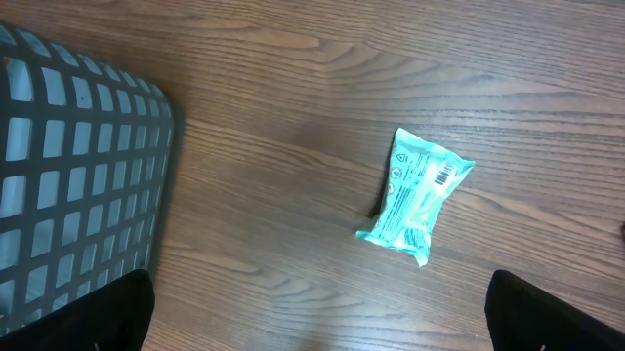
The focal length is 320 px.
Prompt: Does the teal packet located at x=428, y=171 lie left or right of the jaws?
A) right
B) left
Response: A

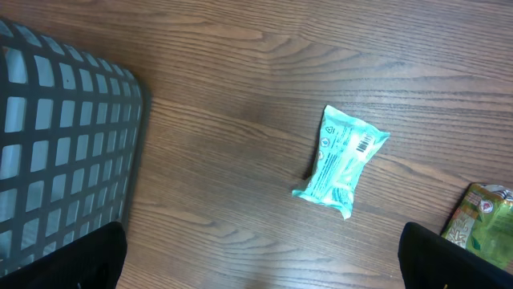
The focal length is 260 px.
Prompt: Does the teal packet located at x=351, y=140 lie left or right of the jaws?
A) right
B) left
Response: A

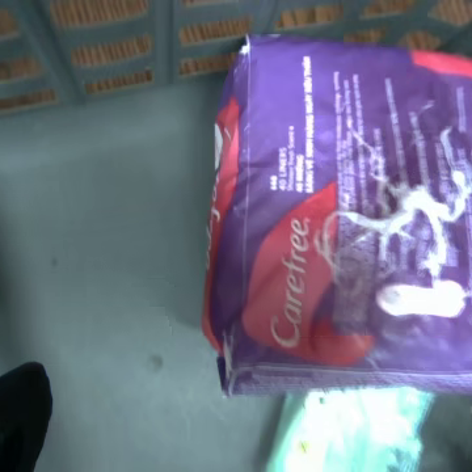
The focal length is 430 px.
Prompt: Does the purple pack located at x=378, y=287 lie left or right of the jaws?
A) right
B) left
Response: A

